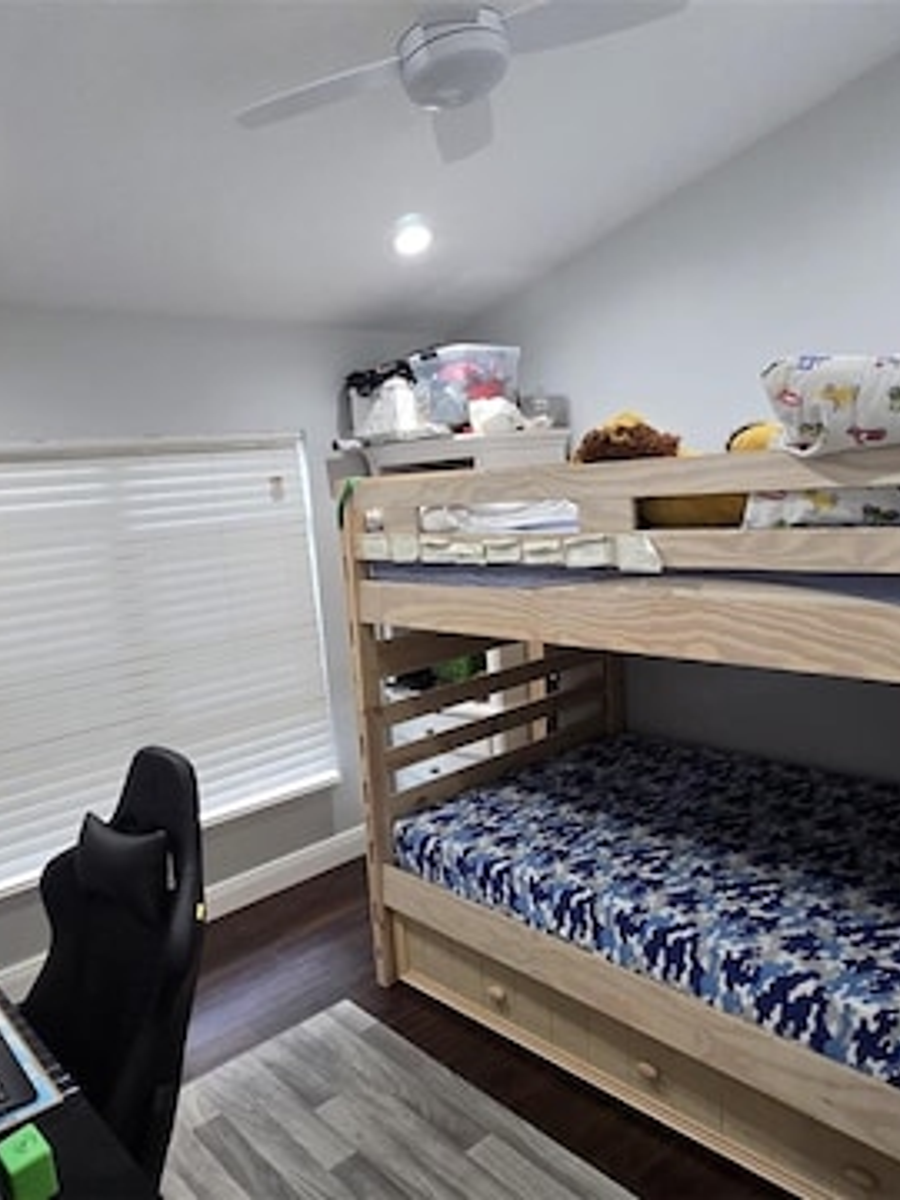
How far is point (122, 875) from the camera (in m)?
1.52
